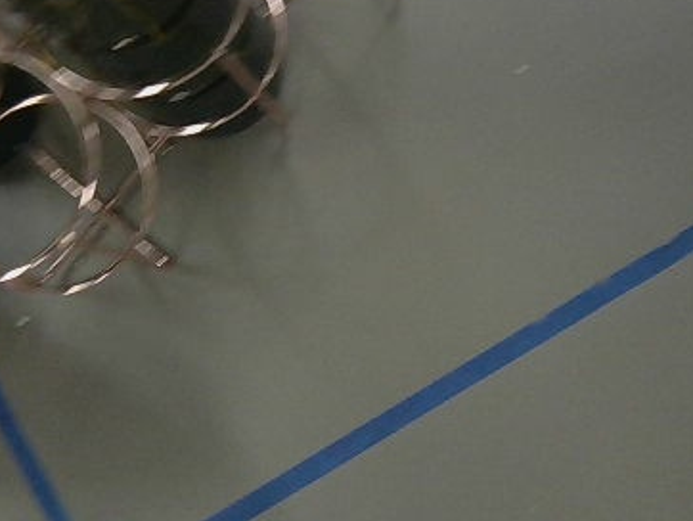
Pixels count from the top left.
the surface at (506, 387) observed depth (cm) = 38.7
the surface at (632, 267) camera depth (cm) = 38.6
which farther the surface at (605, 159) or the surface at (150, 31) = surface at (605, 159)
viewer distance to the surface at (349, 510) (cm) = 39.0
